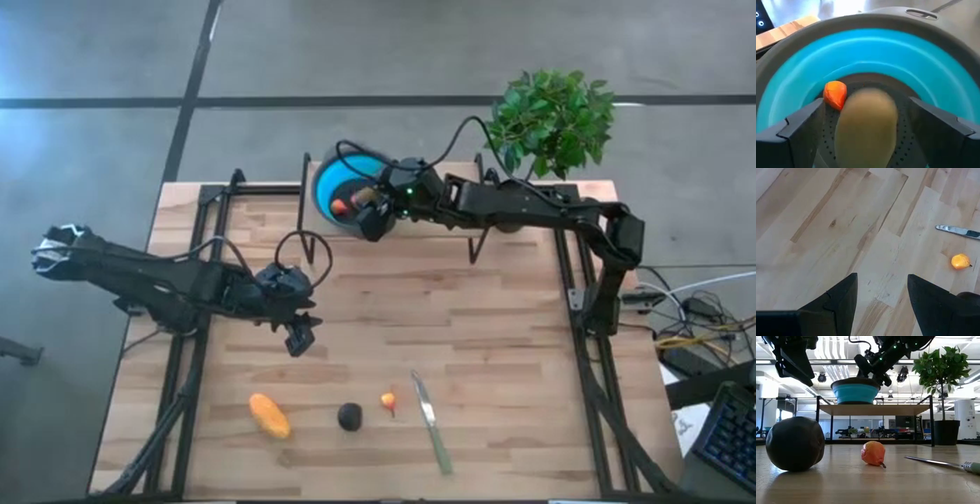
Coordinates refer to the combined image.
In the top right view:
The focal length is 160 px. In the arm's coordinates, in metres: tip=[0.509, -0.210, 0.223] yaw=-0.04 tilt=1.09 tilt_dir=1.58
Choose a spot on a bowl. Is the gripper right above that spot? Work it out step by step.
Bowl: at (933, 60)
Spot straight below the gripper: (870, 123)
Gap right in the picture: about 0.070 m
Gap up in the picture: about 0.068 m
Picture right, in the arm's axes = (cos(yaw), sin(yaw)) = (cos(-0.04), sin(-0.04)) = (0.999, -0.040)
Picture up, in the arm's axes = (-sin(yaw), cos(yaw)) = (0.040, 0.999)
Move = gap right * picture right + gap up * picture up = 0.070 * (0.999, -0.040) + 0.068 * (0.040, 0.999) = (0.073, 0.065) m
Target = tip + move = (0.509, -0.210) + (0.073, 0.065) = (0.582, -0.145) m
Length of the move = sqrt(0.073^2 + 0.065^2) = 0.098 m
Lined up (within 0.02 m)? 0.098 >= 0.02, so no
